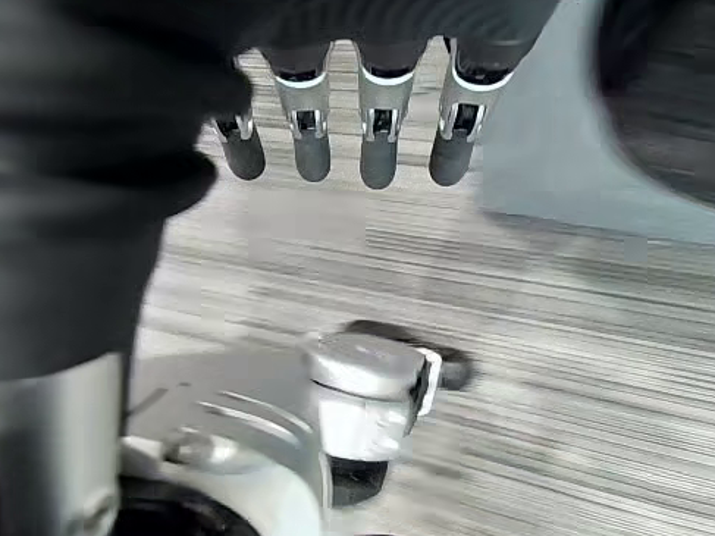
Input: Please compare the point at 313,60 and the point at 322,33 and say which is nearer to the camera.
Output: The point at 322,33
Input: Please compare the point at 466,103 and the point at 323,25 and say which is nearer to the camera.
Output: The point at 323,25
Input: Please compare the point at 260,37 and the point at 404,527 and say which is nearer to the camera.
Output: The point at 260,37
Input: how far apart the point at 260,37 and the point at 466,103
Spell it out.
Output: Nine centimetres
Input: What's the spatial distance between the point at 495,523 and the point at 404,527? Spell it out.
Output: Eleven centimetres
